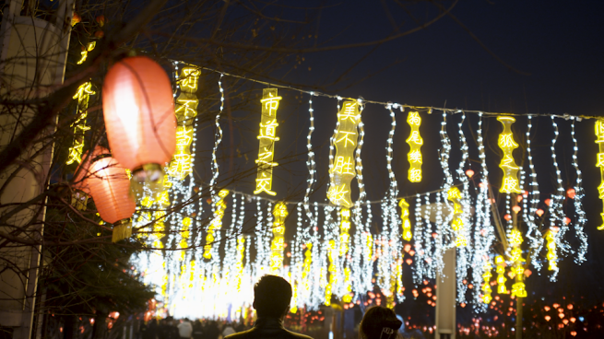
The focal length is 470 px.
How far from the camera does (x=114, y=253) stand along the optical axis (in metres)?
6.10

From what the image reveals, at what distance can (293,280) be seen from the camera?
2198 centimetres

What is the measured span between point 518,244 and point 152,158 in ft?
41.0

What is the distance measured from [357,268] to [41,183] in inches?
801

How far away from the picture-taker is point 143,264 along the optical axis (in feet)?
78.3

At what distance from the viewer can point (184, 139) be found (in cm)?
550

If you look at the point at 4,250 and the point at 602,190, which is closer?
the point at 4,250

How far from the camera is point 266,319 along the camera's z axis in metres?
2.55

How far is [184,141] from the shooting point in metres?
5.48

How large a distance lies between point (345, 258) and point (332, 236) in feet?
18.2

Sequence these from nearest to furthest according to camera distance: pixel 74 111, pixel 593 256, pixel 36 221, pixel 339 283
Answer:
pixel 36 221, pixel 74 111, pixel 593 256, pixel 339 283

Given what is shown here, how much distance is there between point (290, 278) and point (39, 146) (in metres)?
19.5

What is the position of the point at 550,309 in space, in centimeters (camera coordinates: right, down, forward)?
(895, 504, 1707)

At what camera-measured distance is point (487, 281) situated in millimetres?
13423

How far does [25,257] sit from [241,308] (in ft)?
71.2

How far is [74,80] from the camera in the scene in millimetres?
1944

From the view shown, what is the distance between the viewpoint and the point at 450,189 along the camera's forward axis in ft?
37.6

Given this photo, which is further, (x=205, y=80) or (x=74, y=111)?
(x=74, y=111)

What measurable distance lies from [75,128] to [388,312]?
2.39 meters

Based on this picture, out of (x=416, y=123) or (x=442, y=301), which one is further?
(x=442, y=301)

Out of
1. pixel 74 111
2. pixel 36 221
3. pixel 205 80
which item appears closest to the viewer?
pixel 36 221

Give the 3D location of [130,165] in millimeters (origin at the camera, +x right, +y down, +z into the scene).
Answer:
(-656, -16, 1801)

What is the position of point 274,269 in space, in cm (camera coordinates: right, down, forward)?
(-85, 306, 1442)
